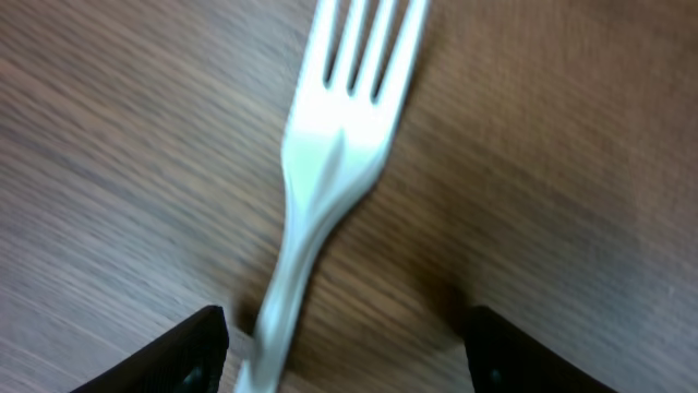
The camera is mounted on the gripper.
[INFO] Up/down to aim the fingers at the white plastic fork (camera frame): up
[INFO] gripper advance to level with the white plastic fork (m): 0.021
